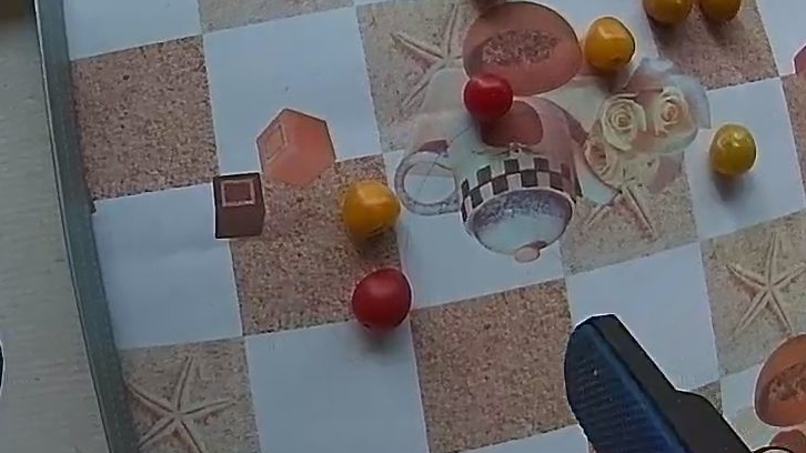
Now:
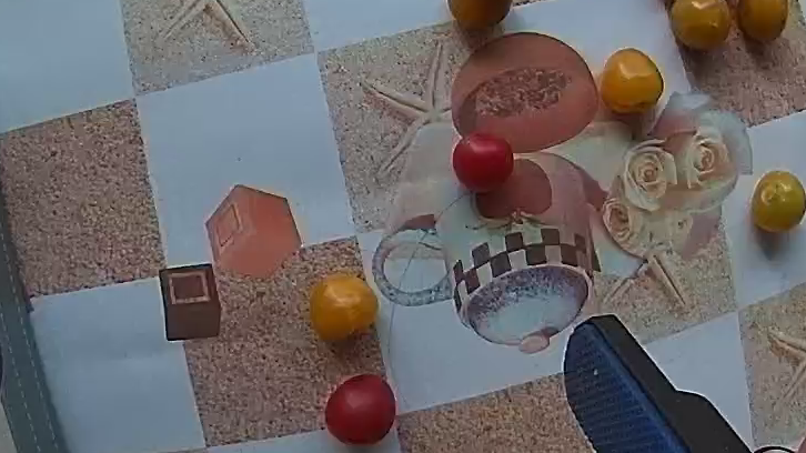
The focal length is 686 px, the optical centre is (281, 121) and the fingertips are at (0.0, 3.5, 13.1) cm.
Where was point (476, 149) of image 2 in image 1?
[482, 85]
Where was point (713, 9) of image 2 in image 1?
out of view
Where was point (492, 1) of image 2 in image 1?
out of view
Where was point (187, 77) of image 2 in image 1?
[246, 20]
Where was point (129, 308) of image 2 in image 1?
[183, 210]
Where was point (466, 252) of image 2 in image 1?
[472, 173]
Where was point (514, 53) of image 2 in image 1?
[515, 17]
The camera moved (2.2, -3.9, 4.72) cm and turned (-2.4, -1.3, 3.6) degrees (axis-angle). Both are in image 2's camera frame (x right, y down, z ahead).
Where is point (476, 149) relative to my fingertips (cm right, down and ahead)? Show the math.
Same point in image 1: (482, 85)
Lens distortion: small
Without the rotation = (482, 85) rotated by (2.4, 1.3, -3.6) degrees = (496, 43)
Disparity in y = 43 − 149 = -106 px
Pixels from centre = 43 − 121 = -78 px
Depth = (focal length × move down − pixels from centre × move ahead) / disparity = (686 × (-3.9) − (-78) × 4.72) / (-106) = (-2675.4 − (-368.16)) / (-106) = -2307.24 / (-106) = 21.8 cm
Right of the camera ≈ 6.4 cm
Down from the camera ≈ 0.9 cm
Offset = (right, down, depth) − fingertips = (6.4, 0.9, 21.8) − (0.0, 3.5, 13.1) = (6.4, -2.6, 8.7) cm
Between the fingers? no
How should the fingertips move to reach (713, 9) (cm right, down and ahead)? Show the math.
Same point in image 1: out of view, so can't triangulate
Estimated depth ≈ 20.2 cm
Right of the camera ≈ 15.0 cm
Down from the camera ≈ -3.9 cm
Offset = (right, down, depth) − fingertips = (15.0, -3.9, 20.2) − (0.0, 3.5, 13.1) = (15.0, -7.4, 7.1) cm
Between the fingers? no
